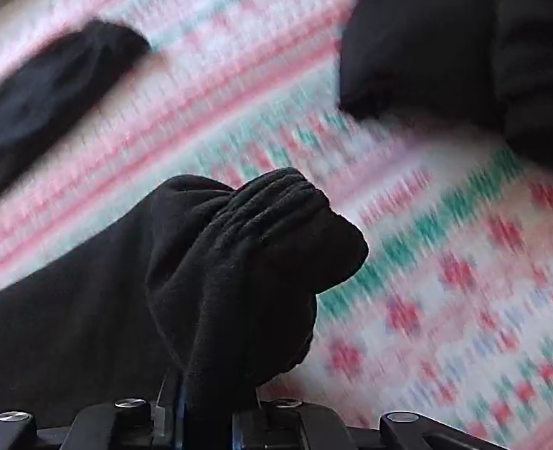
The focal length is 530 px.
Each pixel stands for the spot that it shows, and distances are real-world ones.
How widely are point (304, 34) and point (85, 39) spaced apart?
0.675 ft

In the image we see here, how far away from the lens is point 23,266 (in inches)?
11.62

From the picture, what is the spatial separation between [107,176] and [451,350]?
0.231 m

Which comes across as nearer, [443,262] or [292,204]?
[292,204]

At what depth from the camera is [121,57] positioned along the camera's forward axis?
1.334 feet

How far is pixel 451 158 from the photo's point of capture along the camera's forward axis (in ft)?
0.809

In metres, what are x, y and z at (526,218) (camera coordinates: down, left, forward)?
(-0.004, -0.107, 0.213)

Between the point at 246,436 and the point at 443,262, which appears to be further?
the point at 443,262

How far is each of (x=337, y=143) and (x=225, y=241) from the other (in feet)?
0.591

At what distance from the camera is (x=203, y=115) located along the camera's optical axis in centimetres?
33.3

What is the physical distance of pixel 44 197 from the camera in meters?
0.334

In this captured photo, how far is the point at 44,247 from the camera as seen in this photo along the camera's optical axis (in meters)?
0.300

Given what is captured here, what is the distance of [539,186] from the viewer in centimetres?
22.0

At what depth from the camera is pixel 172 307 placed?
0.367 ft

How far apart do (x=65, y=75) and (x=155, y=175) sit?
164 mm

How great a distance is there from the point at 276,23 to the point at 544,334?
298 mm

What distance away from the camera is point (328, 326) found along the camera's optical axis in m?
0.212

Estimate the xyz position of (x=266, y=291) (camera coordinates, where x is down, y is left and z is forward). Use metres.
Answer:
(0.013, 0.002, 0.108)

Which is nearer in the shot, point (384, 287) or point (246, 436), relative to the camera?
point (246, 436)

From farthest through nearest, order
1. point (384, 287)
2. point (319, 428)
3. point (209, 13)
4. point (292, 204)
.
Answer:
point (209, 13) > point (384, 287) > point (292, 204) > point (319, 428)

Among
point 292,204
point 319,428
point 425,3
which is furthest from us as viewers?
point 425,3

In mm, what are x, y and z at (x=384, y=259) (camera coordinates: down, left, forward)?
(14, -45, 223)

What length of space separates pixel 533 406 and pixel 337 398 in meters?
0.072
